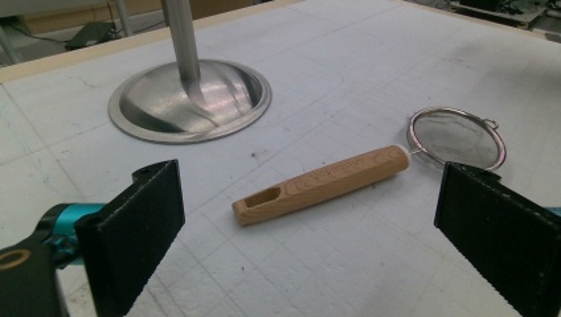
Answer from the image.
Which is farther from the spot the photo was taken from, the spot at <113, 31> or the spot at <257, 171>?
spot at <113, 31>

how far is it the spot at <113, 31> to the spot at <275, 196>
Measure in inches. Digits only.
82.7

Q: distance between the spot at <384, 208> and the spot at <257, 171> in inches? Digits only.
3.5

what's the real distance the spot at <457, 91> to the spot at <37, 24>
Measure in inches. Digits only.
89.7

